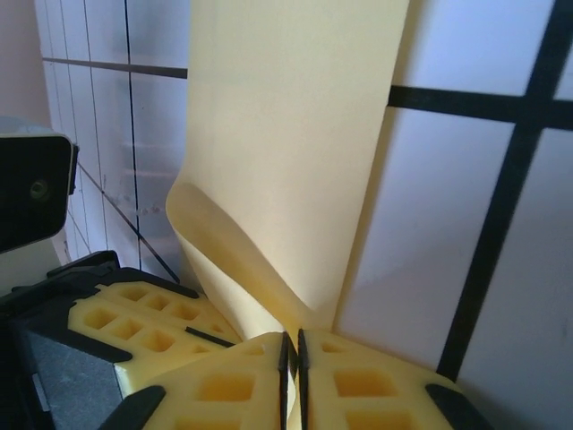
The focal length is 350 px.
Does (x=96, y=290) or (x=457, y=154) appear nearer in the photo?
(x=457, y=154)

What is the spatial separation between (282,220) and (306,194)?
0.54 inches

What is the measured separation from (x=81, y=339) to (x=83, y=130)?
27.5 centimetres

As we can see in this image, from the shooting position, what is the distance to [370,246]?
80 mm

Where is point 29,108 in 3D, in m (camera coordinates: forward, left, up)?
(0.512, 0.376, 0.161)

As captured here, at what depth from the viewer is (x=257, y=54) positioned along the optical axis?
0.333ft

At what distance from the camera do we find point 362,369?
7.1 centimetres

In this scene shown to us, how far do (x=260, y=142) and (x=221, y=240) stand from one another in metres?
0.04

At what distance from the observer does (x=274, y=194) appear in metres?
0.10

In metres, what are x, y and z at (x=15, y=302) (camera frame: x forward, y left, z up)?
(0.126, 0.097, -0.030)

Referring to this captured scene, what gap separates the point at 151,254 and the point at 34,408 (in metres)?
0.10

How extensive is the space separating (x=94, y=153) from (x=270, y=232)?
0.845 ft

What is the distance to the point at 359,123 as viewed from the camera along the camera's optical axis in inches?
3.02

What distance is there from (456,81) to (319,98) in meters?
0.03

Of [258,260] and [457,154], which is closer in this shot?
[457,154]

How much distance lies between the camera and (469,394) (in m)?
0.07

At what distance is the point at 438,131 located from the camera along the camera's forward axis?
0.208 feet

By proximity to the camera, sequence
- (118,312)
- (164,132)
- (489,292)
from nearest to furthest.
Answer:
(489,292) → (118,312) → (164,132)

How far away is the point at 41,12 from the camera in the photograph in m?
0.42

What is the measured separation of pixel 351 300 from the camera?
3.43 inches

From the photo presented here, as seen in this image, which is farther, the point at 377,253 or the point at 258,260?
the point at 258,260

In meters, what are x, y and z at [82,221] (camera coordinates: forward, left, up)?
(0.417, 0.242, -0.003)

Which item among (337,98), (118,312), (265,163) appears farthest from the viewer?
(118,312)
